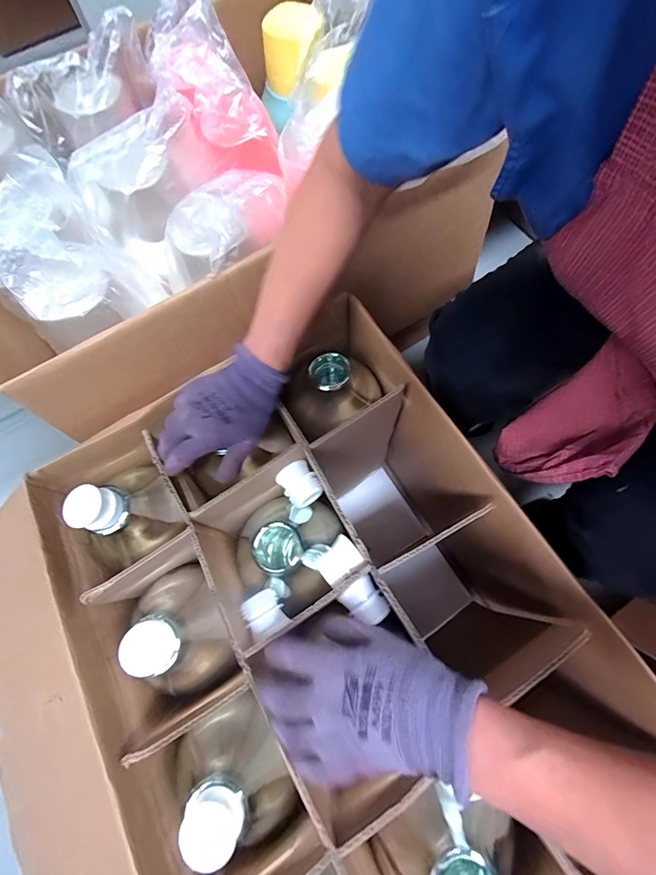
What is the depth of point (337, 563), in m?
0.385
